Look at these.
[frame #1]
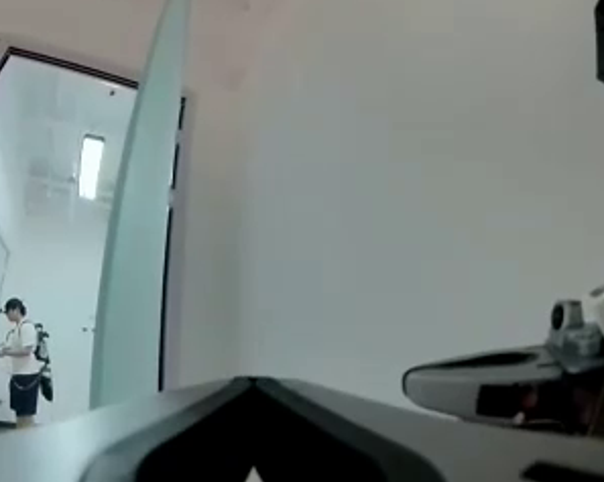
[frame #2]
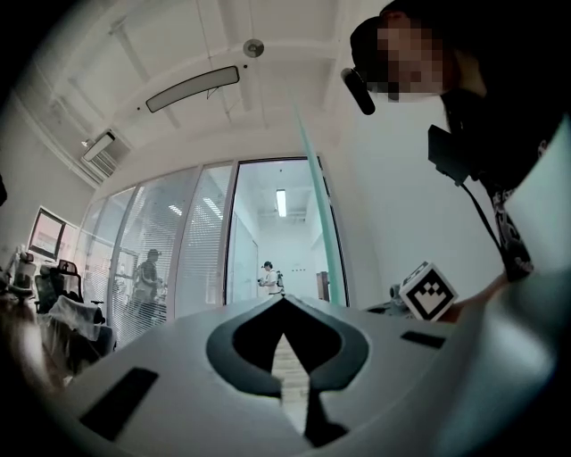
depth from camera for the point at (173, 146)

5.2 ft.

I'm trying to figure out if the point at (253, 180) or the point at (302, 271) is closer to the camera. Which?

The point at (253, 180).

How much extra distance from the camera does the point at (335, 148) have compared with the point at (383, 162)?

2.1 ft.

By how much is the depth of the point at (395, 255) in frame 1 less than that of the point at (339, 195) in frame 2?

1.5 ft.

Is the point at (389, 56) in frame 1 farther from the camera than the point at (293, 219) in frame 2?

No.

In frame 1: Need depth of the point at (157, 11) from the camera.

4.7 ft.

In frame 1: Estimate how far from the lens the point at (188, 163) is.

4.1 ft.

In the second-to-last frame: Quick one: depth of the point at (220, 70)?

5.2 ft.

